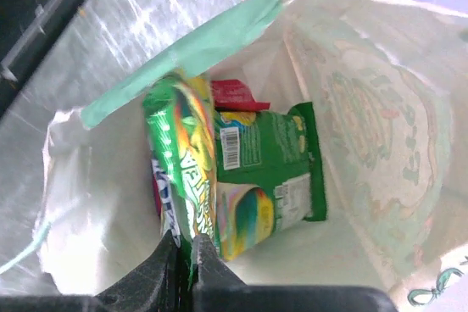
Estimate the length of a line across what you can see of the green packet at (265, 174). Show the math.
Real size ≈ 12.3 cm
Edges: (259, 112), (272, 233)
Size in the image = √((272 - 259)² + (233 - 112)²) = 122 px
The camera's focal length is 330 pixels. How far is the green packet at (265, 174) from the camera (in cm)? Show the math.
Distance from the camera = focal length · real size / size in the image = 330 · 12.3 / 122 = 33.3 cm
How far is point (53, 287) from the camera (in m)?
0.270
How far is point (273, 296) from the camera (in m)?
0.033
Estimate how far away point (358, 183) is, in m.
0.329
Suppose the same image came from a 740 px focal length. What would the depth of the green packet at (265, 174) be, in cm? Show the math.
Distance from the camera = focal length · real size / size in the image = 740 · 12.3 / 122 = 74.6 cm
